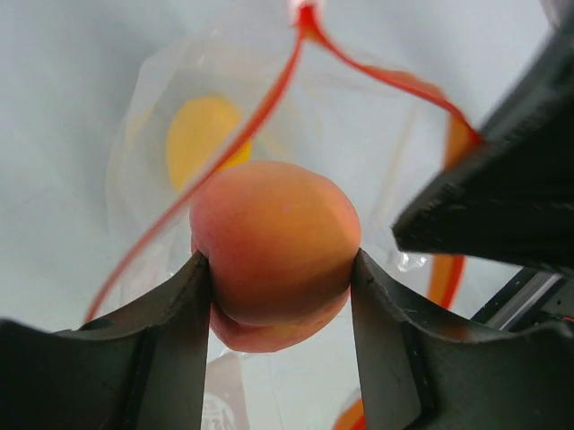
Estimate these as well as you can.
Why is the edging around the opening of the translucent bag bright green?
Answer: The edging isn't green; it is orange-red.
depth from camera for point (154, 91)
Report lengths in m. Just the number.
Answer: 0.294
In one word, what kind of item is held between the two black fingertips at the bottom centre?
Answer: Fruit
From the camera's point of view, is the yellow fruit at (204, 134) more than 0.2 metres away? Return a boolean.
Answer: true
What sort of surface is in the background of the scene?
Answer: A plain, pale grey-white surface
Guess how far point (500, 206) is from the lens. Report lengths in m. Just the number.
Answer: 0.113
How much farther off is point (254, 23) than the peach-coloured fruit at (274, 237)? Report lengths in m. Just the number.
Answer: 0.198
